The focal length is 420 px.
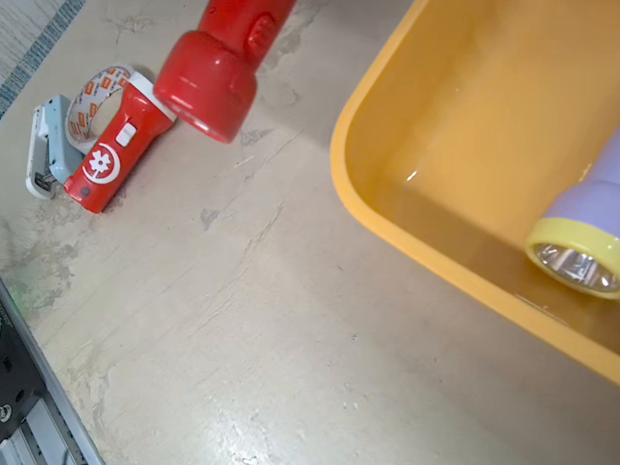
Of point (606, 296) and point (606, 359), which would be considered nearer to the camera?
point (606, 359)

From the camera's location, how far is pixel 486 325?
9.39 inches

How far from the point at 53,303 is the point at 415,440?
0.32m

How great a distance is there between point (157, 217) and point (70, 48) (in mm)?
304

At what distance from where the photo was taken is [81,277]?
35.2cm

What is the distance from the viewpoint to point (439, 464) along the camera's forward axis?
218 mm

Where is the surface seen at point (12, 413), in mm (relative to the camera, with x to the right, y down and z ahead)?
(-249, 141, 309)

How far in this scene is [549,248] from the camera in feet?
0.73

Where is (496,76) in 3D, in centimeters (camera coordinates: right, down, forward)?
(11.5, -9.0, 29.3)

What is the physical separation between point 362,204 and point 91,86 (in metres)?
0.35

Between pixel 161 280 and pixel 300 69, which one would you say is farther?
pixel 300 69

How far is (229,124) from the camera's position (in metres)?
0.20

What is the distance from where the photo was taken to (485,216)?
26.1 cm

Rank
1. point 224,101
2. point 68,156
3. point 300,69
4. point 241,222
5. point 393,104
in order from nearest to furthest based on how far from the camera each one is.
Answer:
point 224,101 < point 393,104 < point 241,222 < point 300,69 < point 68,156

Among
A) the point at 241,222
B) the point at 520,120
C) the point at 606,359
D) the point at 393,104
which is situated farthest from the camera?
the point at 241,222

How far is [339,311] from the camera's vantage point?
267 mm

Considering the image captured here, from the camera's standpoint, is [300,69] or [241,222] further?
[300,69]

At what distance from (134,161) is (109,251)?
0.08 meters

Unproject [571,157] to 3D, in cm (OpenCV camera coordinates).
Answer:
(14.1, -3.7, 25.9)

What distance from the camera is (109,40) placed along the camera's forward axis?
475 mm

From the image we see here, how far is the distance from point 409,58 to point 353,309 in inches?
5.37

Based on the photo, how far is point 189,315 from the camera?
300 mm

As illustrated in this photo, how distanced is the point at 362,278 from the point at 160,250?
0.553ft
